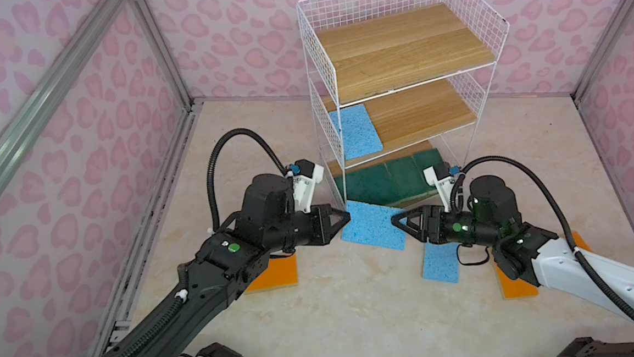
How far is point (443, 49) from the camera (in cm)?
73.4
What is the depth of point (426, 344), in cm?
80.5
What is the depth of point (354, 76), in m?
0.69
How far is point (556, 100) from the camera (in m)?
1.24
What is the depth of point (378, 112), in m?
0.85
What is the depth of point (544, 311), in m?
0.84
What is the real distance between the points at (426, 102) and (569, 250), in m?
0.40
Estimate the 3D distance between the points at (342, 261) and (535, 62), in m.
0.77
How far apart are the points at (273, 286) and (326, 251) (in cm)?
13.6
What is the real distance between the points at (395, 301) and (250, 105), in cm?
69.6
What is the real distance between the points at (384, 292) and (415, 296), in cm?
6.6
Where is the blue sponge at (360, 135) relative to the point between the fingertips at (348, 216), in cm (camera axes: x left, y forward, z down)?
-2.2, 3.0, -15.2
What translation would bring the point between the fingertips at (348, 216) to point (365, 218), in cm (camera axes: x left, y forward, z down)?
-3.1, 0.2, 0.5
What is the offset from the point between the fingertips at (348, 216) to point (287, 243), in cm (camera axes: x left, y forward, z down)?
9.4, -11.8, 1.9
